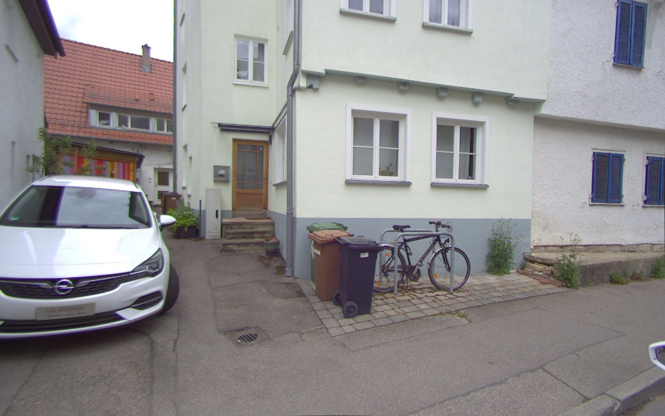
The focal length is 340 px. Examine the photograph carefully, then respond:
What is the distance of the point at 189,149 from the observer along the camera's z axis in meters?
9.49

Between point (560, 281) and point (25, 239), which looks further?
point (560, 281)

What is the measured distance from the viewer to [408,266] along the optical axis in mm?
5176

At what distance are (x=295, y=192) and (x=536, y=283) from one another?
4437mm

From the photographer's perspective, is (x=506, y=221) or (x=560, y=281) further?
(x=506, y=221)

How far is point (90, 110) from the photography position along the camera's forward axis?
16.9 m

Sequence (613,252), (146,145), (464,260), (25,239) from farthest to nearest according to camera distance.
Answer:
(146,145) → (613,252) → (464,260) → (25,239)

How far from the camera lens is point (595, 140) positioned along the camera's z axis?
7440mm

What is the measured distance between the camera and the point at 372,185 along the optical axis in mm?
5968

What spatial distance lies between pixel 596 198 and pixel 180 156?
1140 centimetres

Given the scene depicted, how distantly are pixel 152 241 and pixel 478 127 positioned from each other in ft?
19.2

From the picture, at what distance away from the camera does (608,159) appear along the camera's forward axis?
24.9 feet

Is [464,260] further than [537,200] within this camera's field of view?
No

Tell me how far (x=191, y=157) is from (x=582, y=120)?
9.36m

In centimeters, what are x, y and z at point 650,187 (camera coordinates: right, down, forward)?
(734, -52, 792)

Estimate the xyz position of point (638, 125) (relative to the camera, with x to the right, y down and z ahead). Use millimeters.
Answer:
(6706, -1810, 7536)

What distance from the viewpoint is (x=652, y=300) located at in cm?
525

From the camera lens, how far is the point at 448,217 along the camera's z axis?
6409 millimetres

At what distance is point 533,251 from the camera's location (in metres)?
6.98

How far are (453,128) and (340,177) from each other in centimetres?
247

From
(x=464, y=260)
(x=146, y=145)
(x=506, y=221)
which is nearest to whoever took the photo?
(x=464, y=260)

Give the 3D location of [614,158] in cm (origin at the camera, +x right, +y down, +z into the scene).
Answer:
(630, -113, 768)

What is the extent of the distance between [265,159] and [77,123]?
43.3 feet
